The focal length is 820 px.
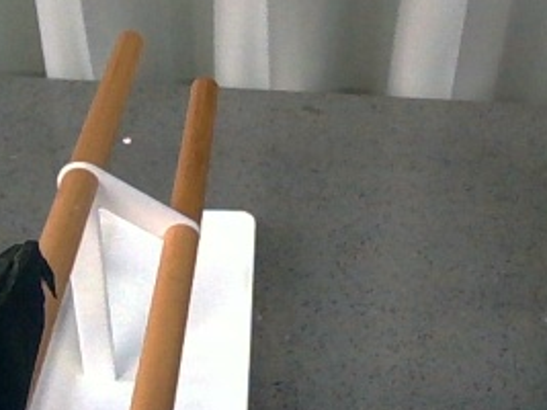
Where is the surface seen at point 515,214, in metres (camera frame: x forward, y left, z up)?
(0.548, -0.162, -0.006)

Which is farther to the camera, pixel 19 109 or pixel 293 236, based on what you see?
pixel 19 109

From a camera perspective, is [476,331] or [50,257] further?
[476,331]

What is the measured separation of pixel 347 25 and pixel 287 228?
0.697 feet

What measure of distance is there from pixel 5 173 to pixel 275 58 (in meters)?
0.219

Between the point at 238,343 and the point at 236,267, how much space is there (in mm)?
59

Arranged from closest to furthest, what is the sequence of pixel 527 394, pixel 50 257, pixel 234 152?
pixel 50 257, pixel 527 394, pixel 234 152

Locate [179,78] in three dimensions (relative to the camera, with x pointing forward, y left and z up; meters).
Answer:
(0.711, 0.082, 0.111)

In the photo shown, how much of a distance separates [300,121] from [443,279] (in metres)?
0.191

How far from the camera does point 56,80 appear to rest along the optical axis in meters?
0.664

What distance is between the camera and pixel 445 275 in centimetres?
49.9

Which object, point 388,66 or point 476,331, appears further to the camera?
point 388,66

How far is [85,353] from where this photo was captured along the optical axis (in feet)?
1.347

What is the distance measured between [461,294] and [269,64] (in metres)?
0.249

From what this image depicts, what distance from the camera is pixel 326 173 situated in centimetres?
57.6

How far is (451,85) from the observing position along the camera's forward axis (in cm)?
65.1

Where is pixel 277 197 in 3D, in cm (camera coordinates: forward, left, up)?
(55.3, -0.3, 0.6)

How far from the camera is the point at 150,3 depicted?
0.645 m

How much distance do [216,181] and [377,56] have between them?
19.9 centimetres

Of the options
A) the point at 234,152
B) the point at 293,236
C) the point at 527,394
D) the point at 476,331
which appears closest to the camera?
the point at 527,394

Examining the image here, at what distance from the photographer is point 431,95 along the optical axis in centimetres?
66.3

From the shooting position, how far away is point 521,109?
65.7 cm

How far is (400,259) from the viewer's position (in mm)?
509
